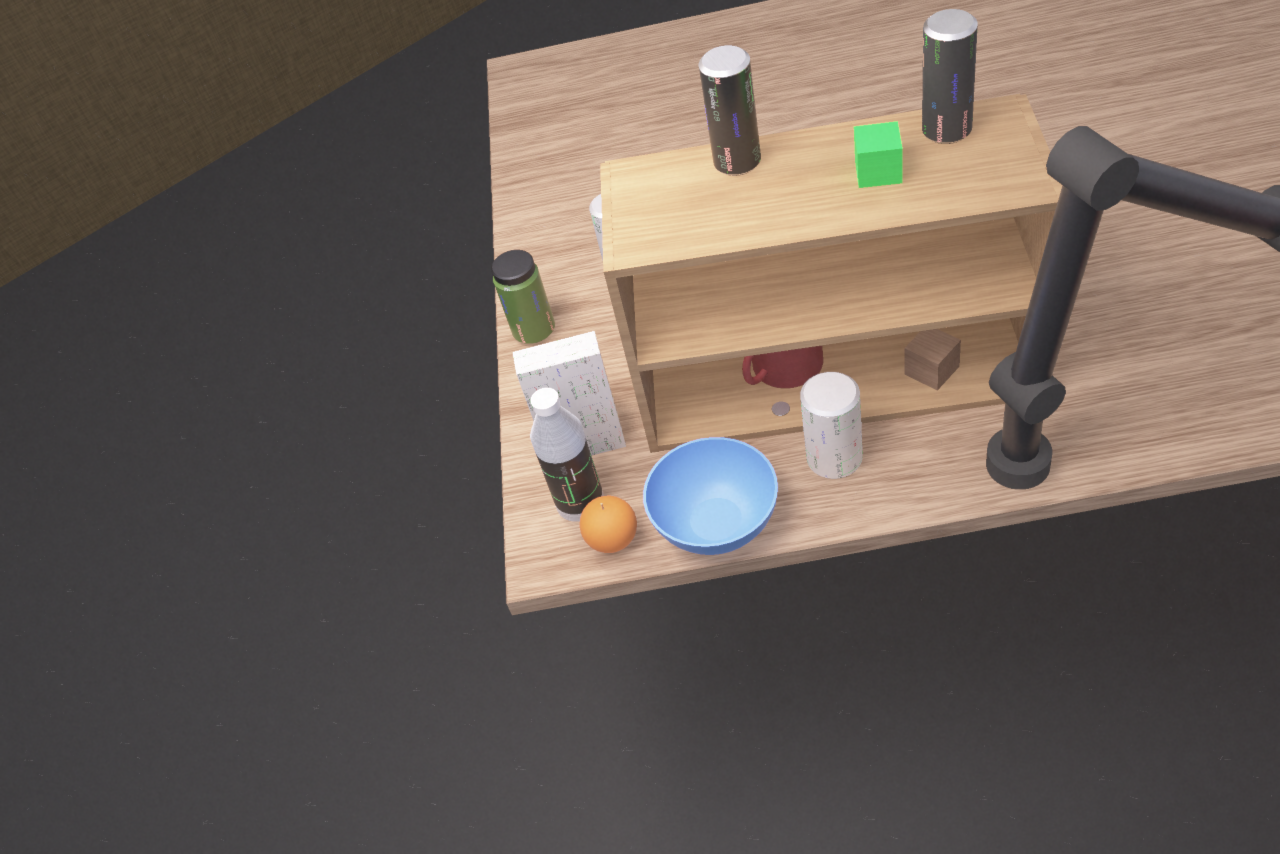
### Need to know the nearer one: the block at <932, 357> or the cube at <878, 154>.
The cube.

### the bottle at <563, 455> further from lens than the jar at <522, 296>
No.

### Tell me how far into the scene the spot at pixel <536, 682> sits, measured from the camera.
Approx. 2.2 m.

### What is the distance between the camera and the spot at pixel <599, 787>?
Approx. 2.1 m.

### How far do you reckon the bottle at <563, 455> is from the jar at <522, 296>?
Approx. 0.3 m.

